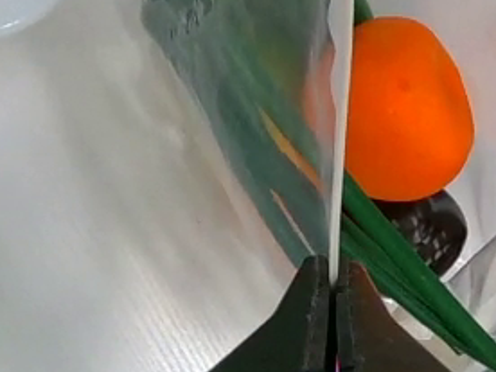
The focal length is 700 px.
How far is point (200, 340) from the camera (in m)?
0.331
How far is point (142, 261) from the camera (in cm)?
32.4
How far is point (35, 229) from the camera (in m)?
0.308
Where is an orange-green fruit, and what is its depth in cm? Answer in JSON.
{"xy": [410, 114], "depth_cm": 27.2}
